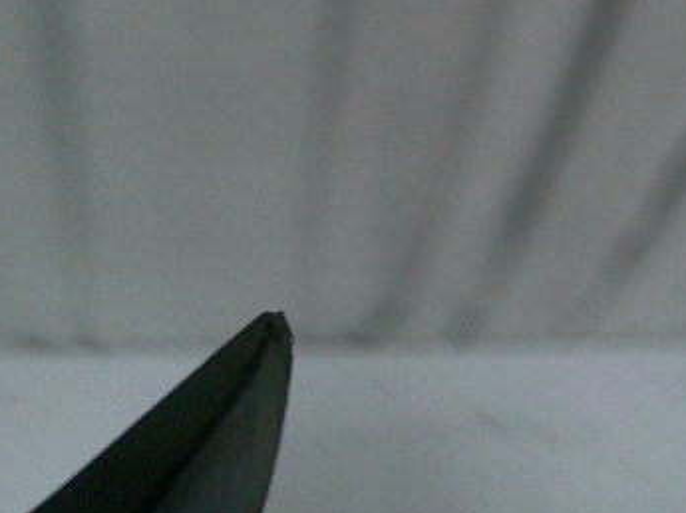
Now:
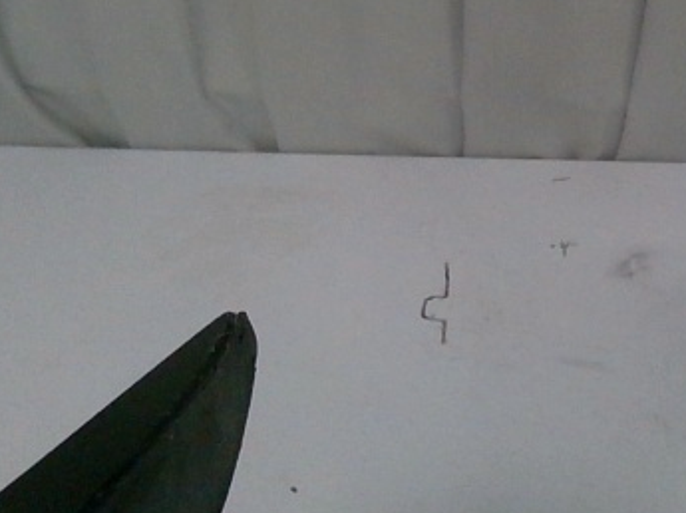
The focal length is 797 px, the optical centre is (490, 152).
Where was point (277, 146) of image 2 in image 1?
out of view
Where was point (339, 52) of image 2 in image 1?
out of view
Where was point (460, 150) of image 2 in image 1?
out of view
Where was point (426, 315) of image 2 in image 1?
out of view
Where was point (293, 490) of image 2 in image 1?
out of view
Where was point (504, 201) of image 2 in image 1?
out of view
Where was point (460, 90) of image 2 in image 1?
out of view
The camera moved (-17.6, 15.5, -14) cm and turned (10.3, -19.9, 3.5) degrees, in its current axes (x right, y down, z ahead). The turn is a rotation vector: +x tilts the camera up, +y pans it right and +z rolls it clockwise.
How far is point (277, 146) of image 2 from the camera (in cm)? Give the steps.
Same point in image 1: out of view, so can't triangulate
Estimated depth ≈ 62.6 cm
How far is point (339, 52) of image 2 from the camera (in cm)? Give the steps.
Same point in image 1: out of view, so can't triangulate
Estimated depth ≈ 55.9 cm
